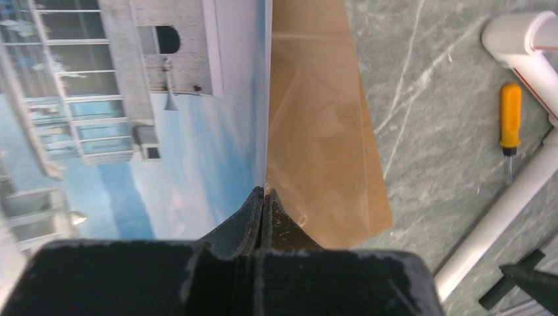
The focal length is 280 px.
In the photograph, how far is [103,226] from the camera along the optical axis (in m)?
0.235

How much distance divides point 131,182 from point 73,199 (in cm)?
4.5

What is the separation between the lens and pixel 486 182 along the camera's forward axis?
358 mm

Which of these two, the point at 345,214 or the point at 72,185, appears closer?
the point at 72,185

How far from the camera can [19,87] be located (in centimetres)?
18.3

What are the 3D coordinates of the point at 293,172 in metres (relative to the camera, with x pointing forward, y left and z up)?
(0.268, -0.014, -0.012)

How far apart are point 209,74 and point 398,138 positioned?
0.196 meters

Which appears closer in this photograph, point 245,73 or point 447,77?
point 245,73

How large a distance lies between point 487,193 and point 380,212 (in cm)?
16.8

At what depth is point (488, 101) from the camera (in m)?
0.307

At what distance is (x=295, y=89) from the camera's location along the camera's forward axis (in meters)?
0.240

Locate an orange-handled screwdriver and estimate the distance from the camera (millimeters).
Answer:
(510, 118), 307 millimeters

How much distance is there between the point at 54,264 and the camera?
0.033 metres

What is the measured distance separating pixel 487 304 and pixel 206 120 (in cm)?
53.8

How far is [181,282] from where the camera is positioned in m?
0.033

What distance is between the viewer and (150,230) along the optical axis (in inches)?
9.74

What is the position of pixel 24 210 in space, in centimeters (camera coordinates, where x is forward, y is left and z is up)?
(21.2, 19.2, -3.9)
